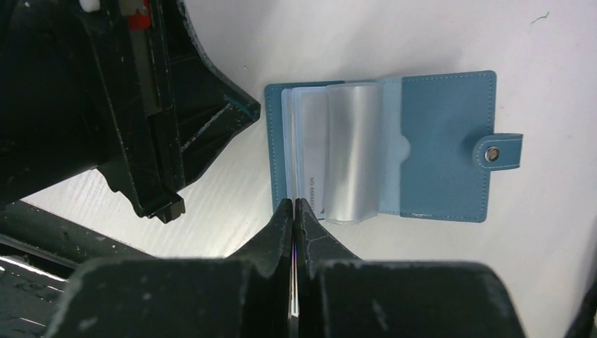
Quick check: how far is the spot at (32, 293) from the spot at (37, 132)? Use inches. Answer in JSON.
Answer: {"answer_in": 7.6}
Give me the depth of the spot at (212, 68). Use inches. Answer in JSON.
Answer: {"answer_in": 5.5}
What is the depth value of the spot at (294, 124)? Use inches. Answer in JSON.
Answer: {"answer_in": 8.2}
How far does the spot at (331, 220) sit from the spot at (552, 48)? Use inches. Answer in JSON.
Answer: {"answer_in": 9.0}
